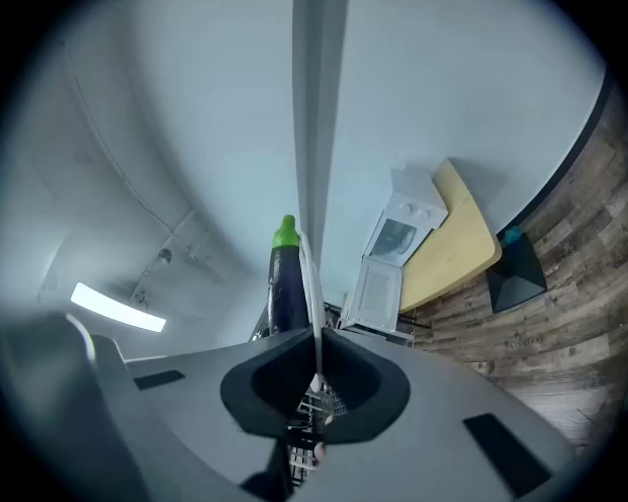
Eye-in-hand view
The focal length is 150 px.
**Question:** What's the distance from my viewpoint to the spot at pixel (198, 275)?
[a] 2013 cm [b] 988 cm [c] 238 cm [d] 484 cm
**Answer:** c

**Question:** How far is the spot at pixel (446, 300) located from the spot at pixel (189, 339)?
[a] 641 cm [b] 394 cm
**Answer:** b

**Question:** What is the distance between the spot at pixel (250, 208) and the spot at pixel (209, 332), measured point to point?
[a] 272 cm [b] 448 cm
**Answer:** a

